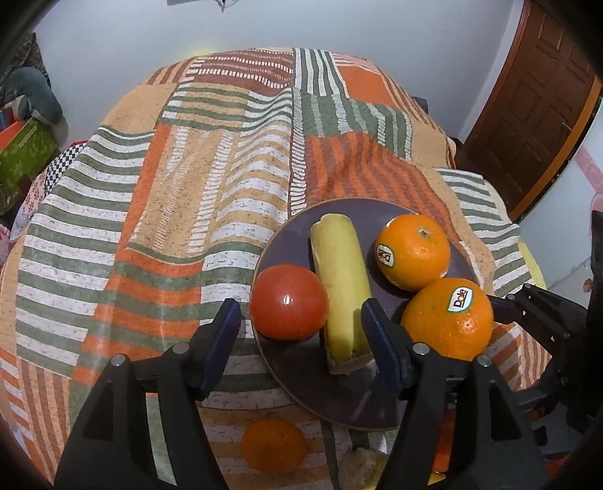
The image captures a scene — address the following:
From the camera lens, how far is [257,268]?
16.0cm

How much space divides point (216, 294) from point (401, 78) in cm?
160.0

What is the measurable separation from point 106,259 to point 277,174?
0.605 feet

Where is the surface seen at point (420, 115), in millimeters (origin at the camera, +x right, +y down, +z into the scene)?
(257, -276, 399)

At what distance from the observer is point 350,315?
0.131 metres

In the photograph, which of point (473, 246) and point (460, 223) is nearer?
point (473, 246)

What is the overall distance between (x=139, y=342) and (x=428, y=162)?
1.561ft

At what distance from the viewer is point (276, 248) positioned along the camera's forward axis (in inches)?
6.78

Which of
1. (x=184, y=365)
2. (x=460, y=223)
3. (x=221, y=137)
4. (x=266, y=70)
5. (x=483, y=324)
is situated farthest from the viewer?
(x=266, y=70)

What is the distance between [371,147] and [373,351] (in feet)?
0.884

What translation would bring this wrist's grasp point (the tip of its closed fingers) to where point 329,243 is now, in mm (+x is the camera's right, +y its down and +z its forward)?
(19, -35, 29)

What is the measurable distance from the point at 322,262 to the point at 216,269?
7.5cm

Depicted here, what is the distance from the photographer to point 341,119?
1.005ft

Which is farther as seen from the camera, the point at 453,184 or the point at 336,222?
the point at 453,184

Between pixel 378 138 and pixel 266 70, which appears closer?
pixel 378 138

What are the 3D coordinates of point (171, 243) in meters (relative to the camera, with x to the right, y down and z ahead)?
(-0.112, 0.000, 0.176)

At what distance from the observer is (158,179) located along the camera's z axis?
210mm

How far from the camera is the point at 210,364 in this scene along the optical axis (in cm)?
7.1

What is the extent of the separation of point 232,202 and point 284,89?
255mm

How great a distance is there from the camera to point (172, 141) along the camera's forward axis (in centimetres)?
23.6

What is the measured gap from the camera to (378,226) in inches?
7.91

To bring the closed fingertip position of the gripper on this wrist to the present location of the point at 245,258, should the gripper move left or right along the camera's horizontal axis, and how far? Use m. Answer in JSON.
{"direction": "left", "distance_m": 0.040}

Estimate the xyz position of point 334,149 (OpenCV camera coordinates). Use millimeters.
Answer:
(38, -109, 254)

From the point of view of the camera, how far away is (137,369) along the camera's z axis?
60 millimetres

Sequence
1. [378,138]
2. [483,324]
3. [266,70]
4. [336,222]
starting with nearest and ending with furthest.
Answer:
[483,324], [336,222], [378,138], [266,70]

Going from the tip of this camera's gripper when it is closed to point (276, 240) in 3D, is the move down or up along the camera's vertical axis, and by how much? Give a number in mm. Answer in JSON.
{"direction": "up", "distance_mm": 37}

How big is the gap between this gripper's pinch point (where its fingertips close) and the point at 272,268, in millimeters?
26
